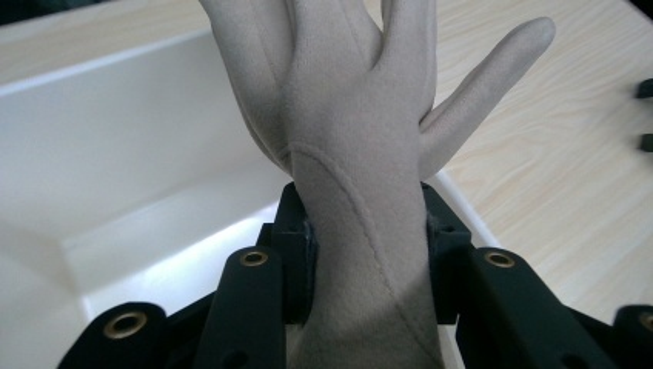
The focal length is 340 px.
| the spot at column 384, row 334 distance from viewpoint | 7.0 centimetres |
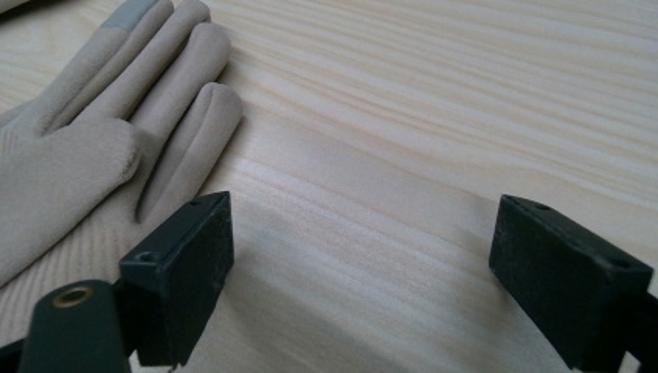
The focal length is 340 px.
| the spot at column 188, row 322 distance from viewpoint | 6.6 centimetres |
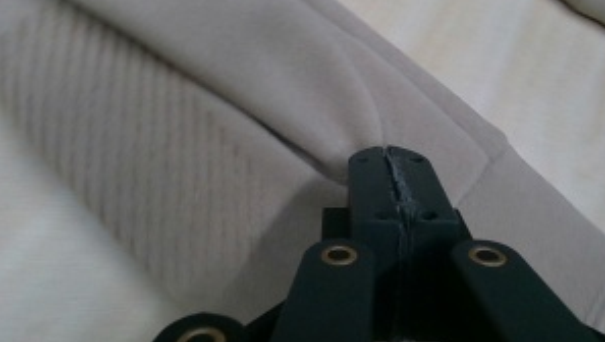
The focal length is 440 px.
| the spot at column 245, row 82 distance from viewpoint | 10.5 centimetres |
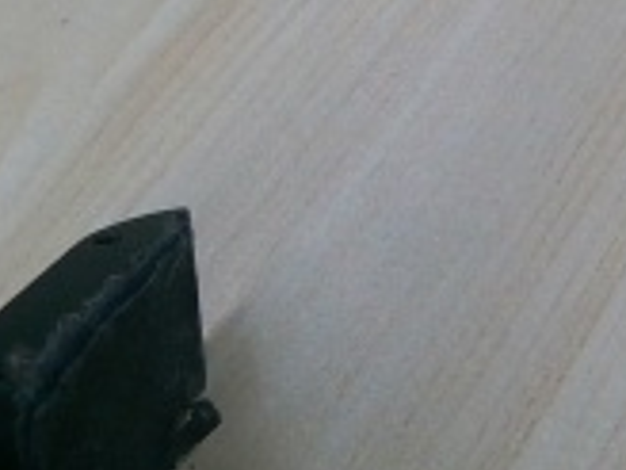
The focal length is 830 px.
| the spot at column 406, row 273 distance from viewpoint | 11.1 centimetres |
